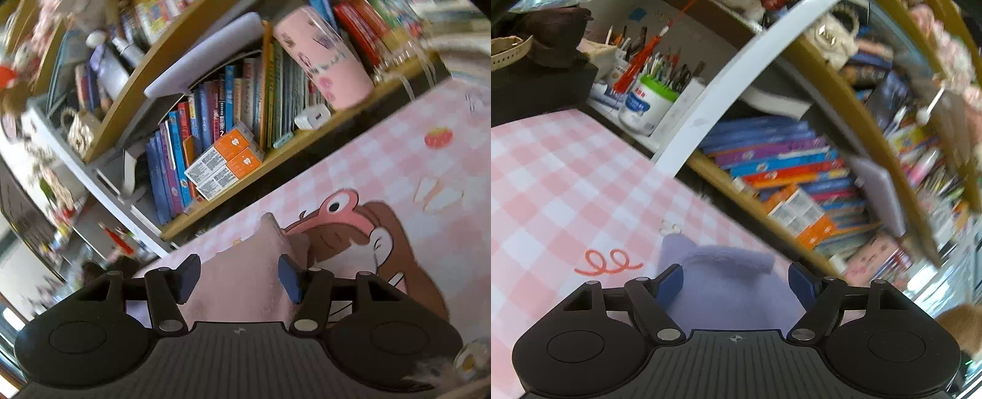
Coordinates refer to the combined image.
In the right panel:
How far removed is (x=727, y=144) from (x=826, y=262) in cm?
36.0

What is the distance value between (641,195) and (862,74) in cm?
48.1

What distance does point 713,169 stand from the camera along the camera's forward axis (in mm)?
419

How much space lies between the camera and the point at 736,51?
50.9 cm

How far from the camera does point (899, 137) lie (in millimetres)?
446

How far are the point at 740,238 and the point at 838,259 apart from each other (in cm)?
31.0

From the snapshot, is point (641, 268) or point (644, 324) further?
point (641, 268)

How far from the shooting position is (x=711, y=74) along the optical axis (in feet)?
1.672

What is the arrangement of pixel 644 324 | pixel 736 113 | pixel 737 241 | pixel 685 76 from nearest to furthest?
1. pixel 644 324
2. pixel 737 241
3. pixel 736 113
4. pixel 685 76

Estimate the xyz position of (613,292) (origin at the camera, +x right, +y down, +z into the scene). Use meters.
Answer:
(-0.051, 0.033, 0.079)

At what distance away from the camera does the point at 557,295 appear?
10.3 cm

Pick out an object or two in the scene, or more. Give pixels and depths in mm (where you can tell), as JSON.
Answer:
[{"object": "pink checked tablecloth", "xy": [553, 172], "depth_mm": 167}, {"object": "soft lavender garment", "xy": [727, 276]}, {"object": "bookshelf", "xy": [782, 172], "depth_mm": 466}]

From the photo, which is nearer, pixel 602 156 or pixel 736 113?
pixel 602 156

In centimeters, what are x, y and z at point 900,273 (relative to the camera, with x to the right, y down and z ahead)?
(57.4, 21.7, 63.5)

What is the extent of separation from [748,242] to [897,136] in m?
0.454

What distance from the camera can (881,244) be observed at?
0.508 metres

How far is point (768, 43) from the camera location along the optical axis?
0.276 metres

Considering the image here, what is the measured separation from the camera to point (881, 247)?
508 mm
